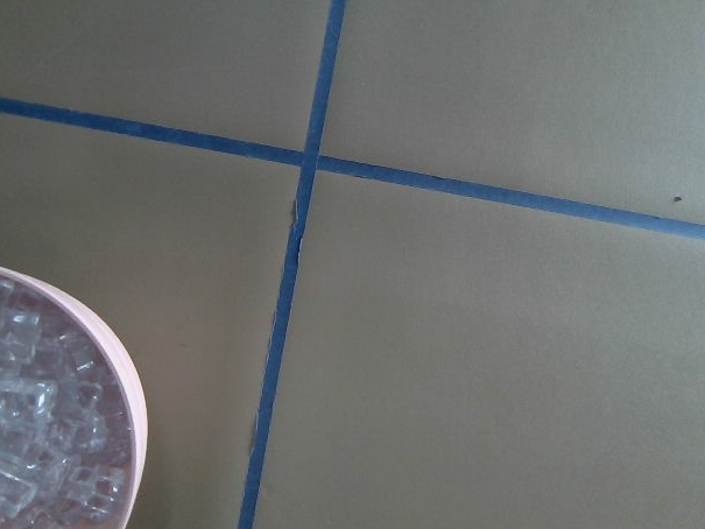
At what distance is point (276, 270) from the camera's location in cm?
37.2

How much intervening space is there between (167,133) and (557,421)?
13.31 inches

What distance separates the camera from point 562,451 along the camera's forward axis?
1.257 ft

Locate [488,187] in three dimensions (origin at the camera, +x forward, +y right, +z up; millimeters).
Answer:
(377, 95, 54)

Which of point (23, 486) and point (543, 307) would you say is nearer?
point (23, 486)

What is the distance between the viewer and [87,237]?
365mm

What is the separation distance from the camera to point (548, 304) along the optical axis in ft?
1.249

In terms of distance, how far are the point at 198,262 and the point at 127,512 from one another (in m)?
0.158

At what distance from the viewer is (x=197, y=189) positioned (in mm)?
368

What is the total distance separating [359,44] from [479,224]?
149 mm

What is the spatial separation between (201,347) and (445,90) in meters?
0.245

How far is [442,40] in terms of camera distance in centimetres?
37.3

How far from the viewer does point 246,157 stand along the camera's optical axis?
0.369 meters

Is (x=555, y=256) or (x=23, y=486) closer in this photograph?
(x=23, y=486)

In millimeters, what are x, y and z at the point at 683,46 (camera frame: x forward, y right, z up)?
(381, 235, 155)

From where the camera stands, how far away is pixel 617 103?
1.246 feet

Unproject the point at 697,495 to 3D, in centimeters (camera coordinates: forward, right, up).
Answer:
(38.8, 25.0, -16.8)

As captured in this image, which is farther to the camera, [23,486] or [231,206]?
[231,206]

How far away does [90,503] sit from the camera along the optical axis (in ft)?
1.025

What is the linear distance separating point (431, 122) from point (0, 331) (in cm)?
29.5

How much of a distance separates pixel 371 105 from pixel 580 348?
226mm
